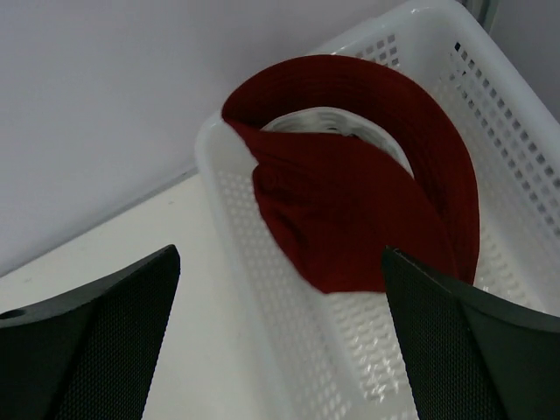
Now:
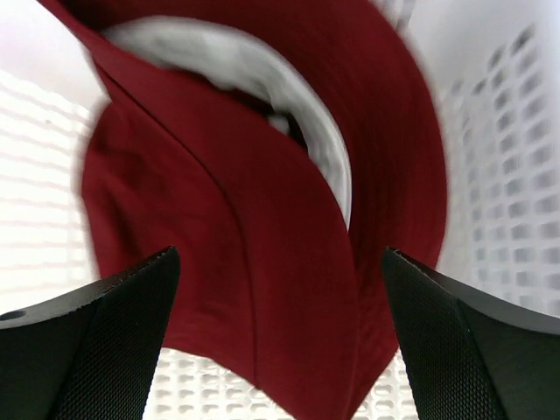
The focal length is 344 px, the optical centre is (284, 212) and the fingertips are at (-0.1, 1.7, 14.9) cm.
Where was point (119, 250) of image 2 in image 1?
[295, 241]
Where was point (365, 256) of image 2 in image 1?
[432, 192]
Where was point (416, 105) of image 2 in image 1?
[422, 105]
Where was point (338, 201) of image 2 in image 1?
[402, 166]
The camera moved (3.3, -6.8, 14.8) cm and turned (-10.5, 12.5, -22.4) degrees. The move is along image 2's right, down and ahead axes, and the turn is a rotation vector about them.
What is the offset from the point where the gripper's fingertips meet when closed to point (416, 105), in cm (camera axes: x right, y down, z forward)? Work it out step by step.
In image 1: (422, 105)
Lens distortion: small
With the camera's turn undone = (422, 105) rotated by (10.5, -12.5, 22.4) degrees = (389, 91)
Shift in x = 389 - 416 = -27 px
Pixels from centre = 389 - 284 = 105 px
Depth = (focal length * move right - pixels from centre * move ahead) / shift = (344 * 3.3 - 105 * 14.8) / (-27) = (1135.2 - 1554) / (-27) = -418.8 / (-27) = 15.5 cm
Right of the camera = (x - centre x) * depth / focal length = (416 - 284) * 15.5 / 344 = 5.9 cm
Down from the camera = (y - centre y) * depth / focal length = (105 - 212) * 15.5 / 344 = -4.8 cm
Offset = (right, down, depth) - fingertips = (5.9, -4.8, 15.5) - (-0.1, 1.7, 14.9) = (6.0, -6.5, 0.6) cm
Between the fingers? no
